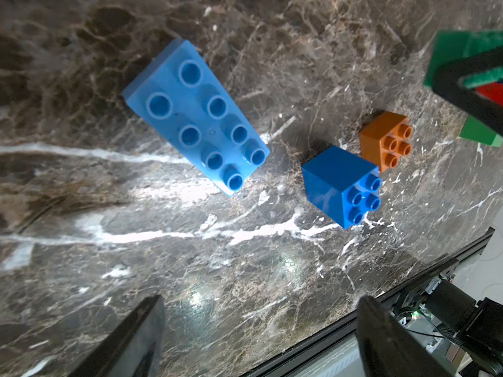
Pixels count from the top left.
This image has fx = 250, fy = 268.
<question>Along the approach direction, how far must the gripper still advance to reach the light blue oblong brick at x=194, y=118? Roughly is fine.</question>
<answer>Approximately 4 centimeters.</answer>
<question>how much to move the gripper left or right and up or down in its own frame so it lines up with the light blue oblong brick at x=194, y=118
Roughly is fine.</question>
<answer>Left 3 centimeters, up 6 centimeters.</answer>
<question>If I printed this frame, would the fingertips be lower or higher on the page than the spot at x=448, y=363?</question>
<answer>Higher.</answer>
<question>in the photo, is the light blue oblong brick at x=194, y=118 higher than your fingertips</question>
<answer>Yes.</answer>
